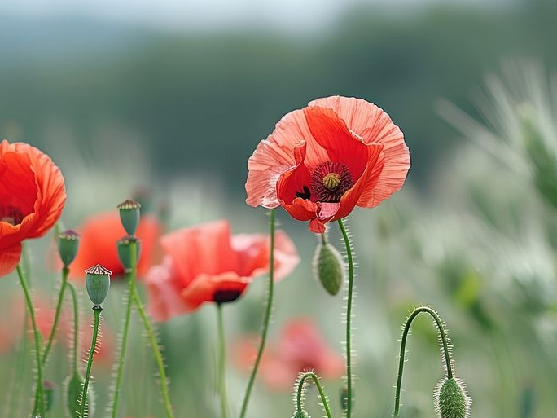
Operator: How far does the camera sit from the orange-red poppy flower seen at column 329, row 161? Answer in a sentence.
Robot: The depth is 650mm.
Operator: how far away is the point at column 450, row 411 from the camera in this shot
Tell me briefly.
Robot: Estimated at 590mm.
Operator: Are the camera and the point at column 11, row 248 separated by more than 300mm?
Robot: yes
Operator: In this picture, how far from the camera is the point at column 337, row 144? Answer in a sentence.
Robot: Its depth is about 637mm.
